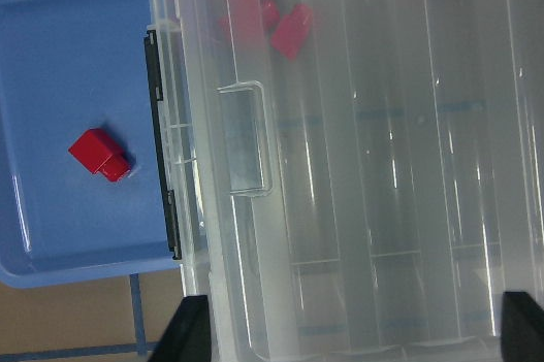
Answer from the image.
Suppose the gripper picks items starting from the bottom of the frame and working up. Which of the black latch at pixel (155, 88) or the red block at pixel (96, 150) does it pick first? The red block
Where would you grab the black latch, its left or right side, to pull it in toward the middle of the image? Right
Which of the red block at pixel (96, 150) or the black latch sits with a smaller gap to the image's upper border? The black latch
